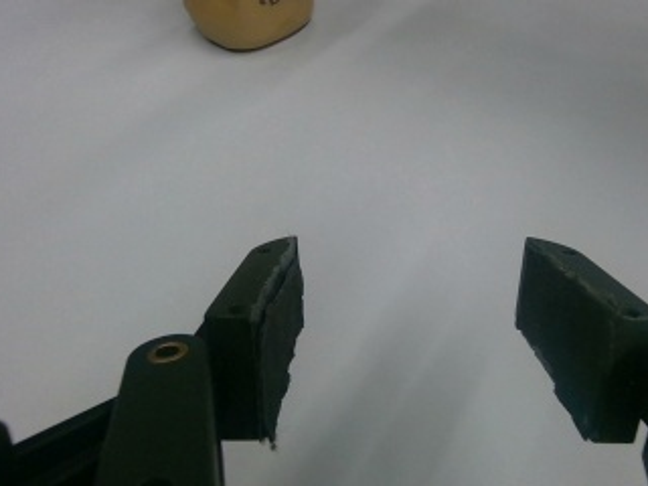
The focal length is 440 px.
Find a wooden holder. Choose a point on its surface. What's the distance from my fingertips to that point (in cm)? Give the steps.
Where the fingertips would meet: pixel (410, 272), depth ≈ 11.4 cm
Wooden holder: pixel (250, 23), depth ≈ 27.0 cm
Ahead = object depth - fingertip depth = 27.0 - 11.4 = 15.6 cm
Right of the fingertips ≈ -8.5 cm
Down from the fingertips ≈ -14.3 cm
Distance = sqrt(ahead^2 + right^2 + down^2) = sqrt(15.6^2 + (-8.5)^2 + (-14.3)^2) = 22.8 cm
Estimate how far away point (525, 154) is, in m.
0.252
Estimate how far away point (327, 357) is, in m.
0.177
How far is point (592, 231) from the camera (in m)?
0.223
